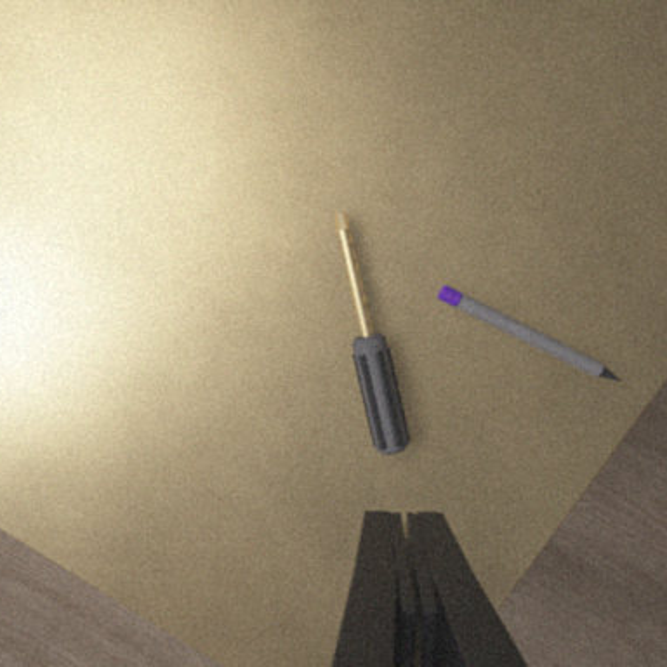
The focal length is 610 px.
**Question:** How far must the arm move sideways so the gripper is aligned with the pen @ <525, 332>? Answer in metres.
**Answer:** Right by 0.103 metres

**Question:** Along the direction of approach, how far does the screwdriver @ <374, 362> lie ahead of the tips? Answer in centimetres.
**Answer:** 26.6 centimetres

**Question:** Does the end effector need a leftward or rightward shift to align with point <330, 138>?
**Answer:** Left

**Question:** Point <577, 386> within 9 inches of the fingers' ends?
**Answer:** No

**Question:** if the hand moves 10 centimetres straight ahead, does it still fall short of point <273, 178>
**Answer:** Yes

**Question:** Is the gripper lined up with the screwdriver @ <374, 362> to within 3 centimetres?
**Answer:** No

